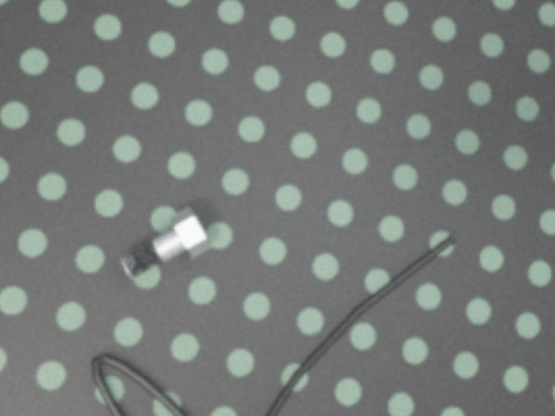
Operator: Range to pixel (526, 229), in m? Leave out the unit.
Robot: 0.329
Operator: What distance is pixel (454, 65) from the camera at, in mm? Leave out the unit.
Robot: 329
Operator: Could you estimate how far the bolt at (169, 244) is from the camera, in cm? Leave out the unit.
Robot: 29.9
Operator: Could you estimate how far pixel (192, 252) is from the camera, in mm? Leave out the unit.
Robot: 301
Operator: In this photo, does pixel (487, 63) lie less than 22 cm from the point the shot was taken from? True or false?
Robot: false
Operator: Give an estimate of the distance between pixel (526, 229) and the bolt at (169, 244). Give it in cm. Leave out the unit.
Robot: 14.9
